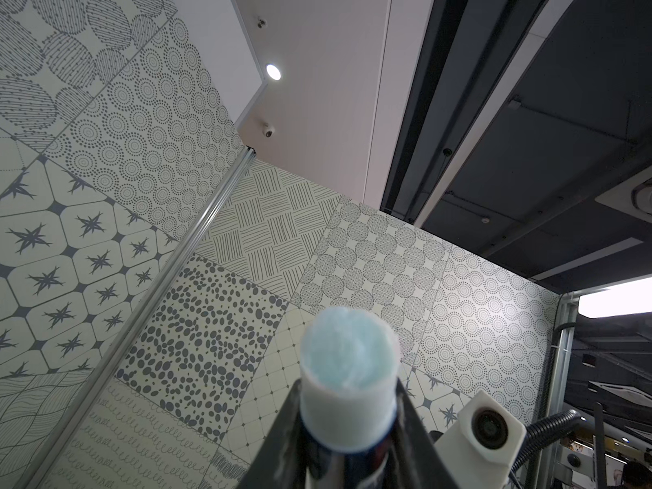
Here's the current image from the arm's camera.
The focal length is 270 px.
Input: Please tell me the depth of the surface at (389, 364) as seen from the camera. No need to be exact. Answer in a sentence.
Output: The surface at (389, 364) sits 61 millimeters from the camera.
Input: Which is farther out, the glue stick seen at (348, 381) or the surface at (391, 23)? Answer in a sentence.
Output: Depth comparison of the glue stick seen at (348, 381) and the surface at (391, 23): the farther is the surface at (391, 23).
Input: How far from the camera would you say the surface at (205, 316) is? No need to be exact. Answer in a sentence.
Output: Measured from the camera, the surface at (205, 316) is 771 millimeters away.
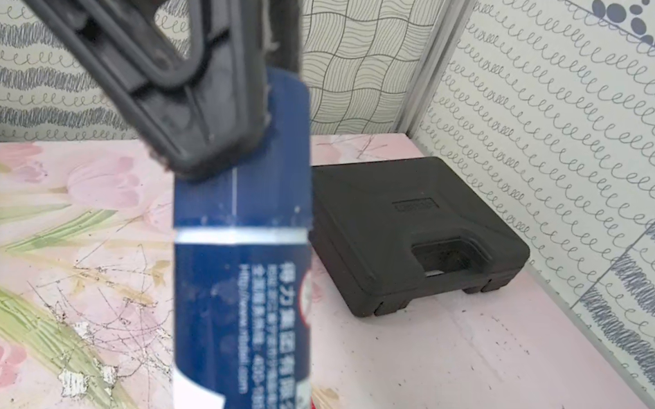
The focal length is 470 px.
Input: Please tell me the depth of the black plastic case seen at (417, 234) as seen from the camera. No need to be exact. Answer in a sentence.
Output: The black plastic case seen at (417, 234) sits 555 millimeters from the camera.
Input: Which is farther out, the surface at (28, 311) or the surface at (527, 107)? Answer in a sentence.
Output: Depth comparison of the surface at (28, 311) and the surface at (527, 107): the farther is the surface at (527, 107).
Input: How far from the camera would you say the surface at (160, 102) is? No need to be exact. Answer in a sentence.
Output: Measured from the camera, the surface at (160, 102) is 71 millimeters away.
